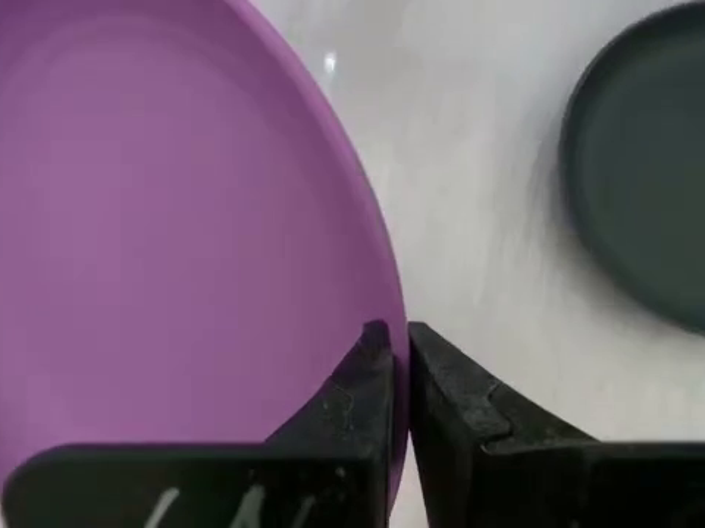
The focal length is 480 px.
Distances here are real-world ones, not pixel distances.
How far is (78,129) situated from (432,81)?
0.217 metres

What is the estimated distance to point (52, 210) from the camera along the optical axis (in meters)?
0.162

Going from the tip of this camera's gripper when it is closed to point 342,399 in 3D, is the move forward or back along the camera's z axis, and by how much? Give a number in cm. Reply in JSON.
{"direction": "back", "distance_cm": 4.0}

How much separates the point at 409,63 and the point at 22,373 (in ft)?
0.866

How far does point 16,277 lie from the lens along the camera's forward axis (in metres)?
0.173

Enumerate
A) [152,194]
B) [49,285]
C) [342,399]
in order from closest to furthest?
[342,399]
[152,194]
[49,285]

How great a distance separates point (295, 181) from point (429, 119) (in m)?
0.200

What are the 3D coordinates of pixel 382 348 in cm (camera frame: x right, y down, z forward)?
(0.6, 1.6, 8.9)

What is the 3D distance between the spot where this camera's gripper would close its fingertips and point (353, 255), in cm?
2.6

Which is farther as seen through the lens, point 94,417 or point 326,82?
point 326,82

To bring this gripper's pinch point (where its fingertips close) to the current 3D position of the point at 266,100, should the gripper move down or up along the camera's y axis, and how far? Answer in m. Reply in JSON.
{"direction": "up", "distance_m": 0.061}

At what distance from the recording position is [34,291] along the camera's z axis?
17.2 cm

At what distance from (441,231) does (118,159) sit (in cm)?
19.3

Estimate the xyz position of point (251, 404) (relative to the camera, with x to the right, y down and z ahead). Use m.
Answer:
(-0.030, 0.043, 0.144)

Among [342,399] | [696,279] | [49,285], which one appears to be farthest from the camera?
[696,279]

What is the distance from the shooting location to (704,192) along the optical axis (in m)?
0.284

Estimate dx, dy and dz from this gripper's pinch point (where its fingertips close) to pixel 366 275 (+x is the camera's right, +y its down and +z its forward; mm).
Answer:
(-8, -17, 4)

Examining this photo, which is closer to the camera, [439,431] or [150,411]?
[439,431]

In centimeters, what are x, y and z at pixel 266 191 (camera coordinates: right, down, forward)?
(-2.3, -1.9, 12.7)

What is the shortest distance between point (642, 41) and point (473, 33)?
0.101 metres

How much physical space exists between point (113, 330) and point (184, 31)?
0.328 feet

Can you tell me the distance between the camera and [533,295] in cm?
28.6

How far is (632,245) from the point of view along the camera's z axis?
0.922 feet

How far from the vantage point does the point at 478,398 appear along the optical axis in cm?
6.8

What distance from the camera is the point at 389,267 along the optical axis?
0.340ft

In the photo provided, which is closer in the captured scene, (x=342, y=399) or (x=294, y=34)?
(x=342, y=399)

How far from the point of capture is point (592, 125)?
0.946 ft
